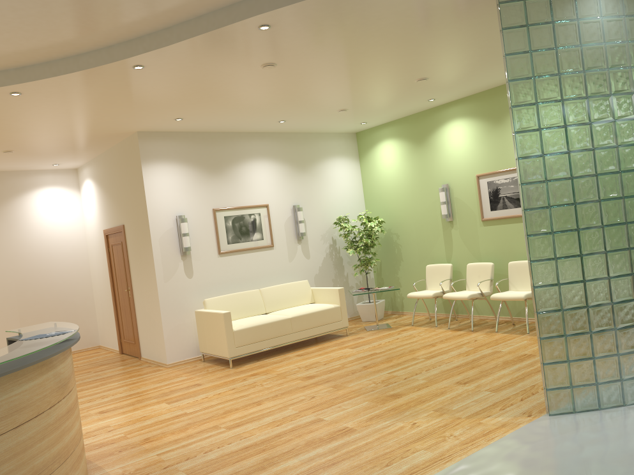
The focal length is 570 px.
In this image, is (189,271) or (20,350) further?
(189,271)

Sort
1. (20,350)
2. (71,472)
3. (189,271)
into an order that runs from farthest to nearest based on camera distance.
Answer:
(189,271) > (71,472) > (20,350)

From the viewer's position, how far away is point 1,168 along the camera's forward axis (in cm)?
947

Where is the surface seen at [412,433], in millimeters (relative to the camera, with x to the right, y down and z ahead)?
(740, 1512, 4371)

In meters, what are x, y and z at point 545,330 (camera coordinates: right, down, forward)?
(1.76, 0.72, 4.36)

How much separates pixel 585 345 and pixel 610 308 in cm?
35

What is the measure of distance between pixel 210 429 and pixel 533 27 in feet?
14.1

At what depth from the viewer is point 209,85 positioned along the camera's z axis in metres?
6.11

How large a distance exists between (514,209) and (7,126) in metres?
6.66

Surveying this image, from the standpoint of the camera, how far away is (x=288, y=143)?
950 centimetres

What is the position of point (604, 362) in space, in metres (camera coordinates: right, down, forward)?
(2.21, 0.97, 4.35)

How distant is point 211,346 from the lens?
776 centimetres

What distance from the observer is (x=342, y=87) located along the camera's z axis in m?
6.92

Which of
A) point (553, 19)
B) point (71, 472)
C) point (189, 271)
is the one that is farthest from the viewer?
point (189, 271)

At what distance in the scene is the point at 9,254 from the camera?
31.9 ft

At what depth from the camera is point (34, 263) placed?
9.95 m

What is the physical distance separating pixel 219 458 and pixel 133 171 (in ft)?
16.6

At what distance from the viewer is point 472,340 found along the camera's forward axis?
23.8ft

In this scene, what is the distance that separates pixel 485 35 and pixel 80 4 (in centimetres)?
370

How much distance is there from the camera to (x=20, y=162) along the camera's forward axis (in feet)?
30.1

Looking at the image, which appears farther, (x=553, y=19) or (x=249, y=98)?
(x=249, y=98)

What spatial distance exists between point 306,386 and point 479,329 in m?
3.02

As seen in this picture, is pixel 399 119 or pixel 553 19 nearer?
pixel 553 19
